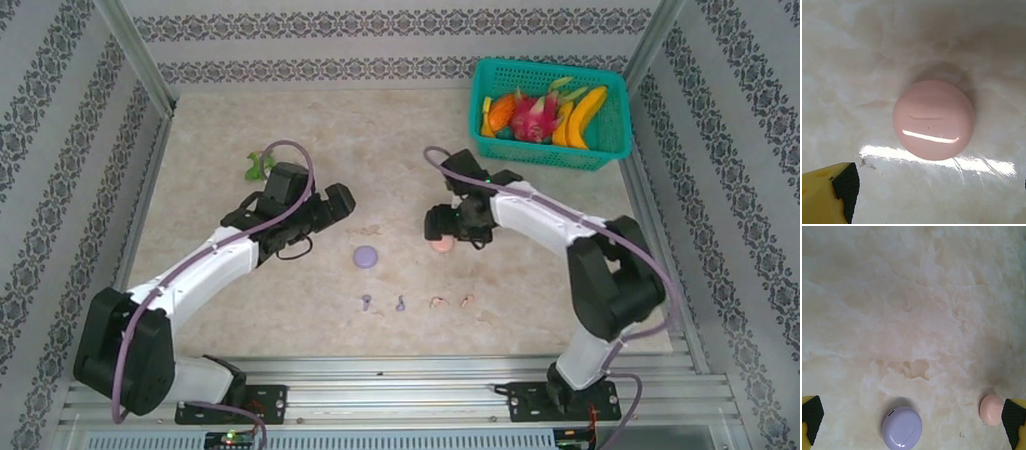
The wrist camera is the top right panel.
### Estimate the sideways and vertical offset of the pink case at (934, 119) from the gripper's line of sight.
0.5 cm to the left, then 0.1 cm up

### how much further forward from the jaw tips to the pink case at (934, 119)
3.9 cm

